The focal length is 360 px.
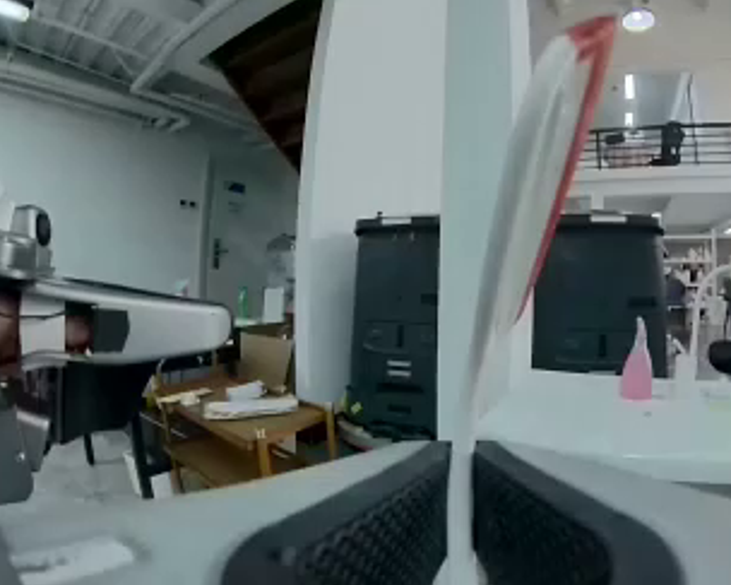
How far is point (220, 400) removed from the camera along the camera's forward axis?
3.842ft

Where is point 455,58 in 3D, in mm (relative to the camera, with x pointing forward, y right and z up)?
(882, 227, 661)

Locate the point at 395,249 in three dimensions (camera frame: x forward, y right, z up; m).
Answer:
(1.421, 0.114, 0.169)

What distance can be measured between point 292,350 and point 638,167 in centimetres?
552.6

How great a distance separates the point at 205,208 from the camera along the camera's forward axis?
13.152ft

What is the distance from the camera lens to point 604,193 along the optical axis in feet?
15.075

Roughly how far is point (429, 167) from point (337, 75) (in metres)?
0.809

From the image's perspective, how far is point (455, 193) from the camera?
0.903m

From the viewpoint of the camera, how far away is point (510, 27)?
79.0cm

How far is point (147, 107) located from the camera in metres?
3.071

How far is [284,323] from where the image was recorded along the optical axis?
2.295 meters

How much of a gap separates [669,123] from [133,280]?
303.32 inches

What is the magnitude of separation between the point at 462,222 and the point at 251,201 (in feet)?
12.936

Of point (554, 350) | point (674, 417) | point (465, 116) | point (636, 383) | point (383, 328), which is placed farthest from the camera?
point (383, 328)

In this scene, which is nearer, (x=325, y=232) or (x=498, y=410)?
(x=498, y=410)

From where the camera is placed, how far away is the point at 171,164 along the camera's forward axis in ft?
12.111

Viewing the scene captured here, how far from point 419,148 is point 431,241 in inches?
38.69

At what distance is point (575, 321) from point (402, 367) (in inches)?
26.89

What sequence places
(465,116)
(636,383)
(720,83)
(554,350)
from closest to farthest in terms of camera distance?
(636,383)
(465,116)
(554,350)
(720,83)

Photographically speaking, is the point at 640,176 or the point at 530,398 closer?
the point at 530,398

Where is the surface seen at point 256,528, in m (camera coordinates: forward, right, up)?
(0.068, -0.023, -0.046)

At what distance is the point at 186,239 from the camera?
3.905 meters
